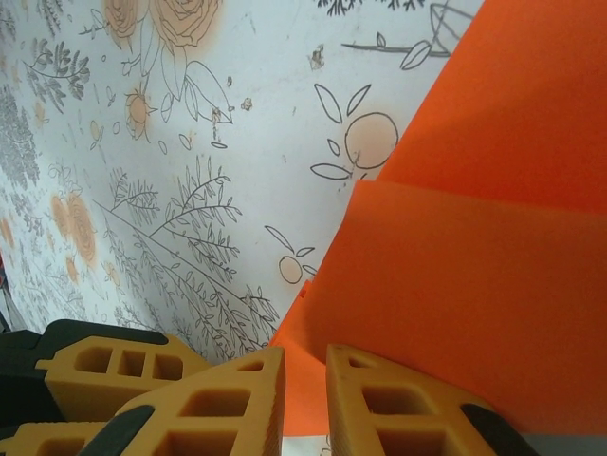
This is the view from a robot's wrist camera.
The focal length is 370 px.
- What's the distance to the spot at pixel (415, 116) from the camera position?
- ~6.4 cm
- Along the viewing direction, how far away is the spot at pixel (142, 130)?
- ~14.2 cm
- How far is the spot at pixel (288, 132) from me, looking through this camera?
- ~9.0 cm
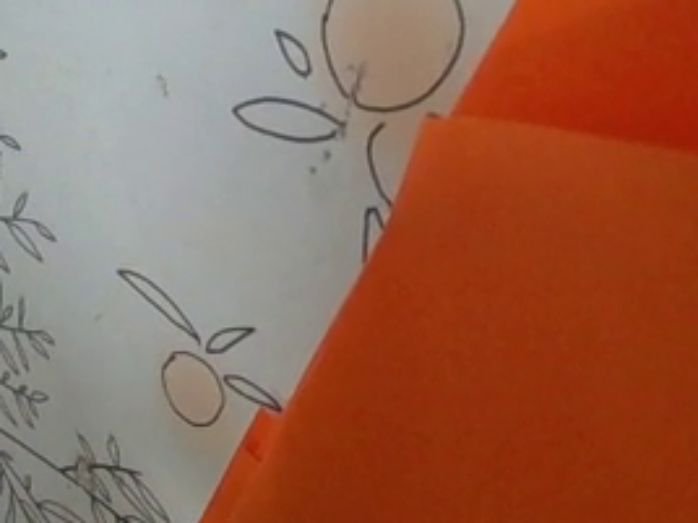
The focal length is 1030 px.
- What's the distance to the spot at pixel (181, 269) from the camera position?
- ~9.7 cm
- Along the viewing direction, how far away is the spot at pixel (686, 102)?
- ~6.3 cm
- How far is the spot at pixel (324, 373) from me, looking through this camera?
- ~8.5 cm
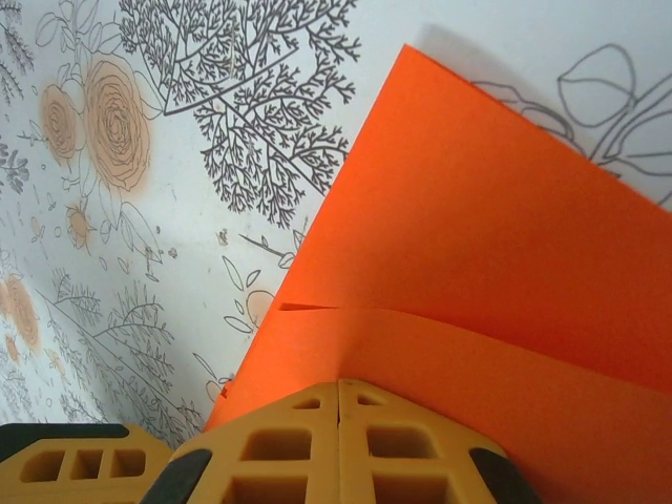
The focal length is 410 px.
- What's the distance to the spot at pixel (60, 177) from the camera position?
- ~16.3 cm
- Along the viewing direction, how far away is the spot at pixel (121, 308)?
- ~15.6 cm
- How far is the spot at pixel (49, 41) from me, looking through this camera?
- ~14.2 cm
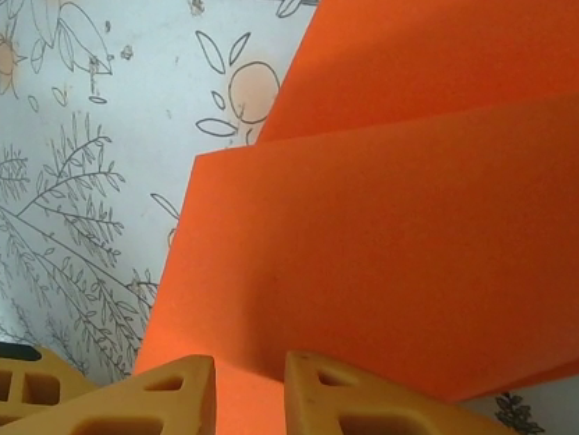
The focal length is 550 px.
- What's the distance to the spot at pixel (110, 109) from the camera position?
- ~13.0 cm
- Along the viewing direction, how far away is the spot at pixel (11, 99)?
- ~16.2 cm
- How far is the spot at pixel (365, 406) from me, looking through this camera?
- ~7.5 cm
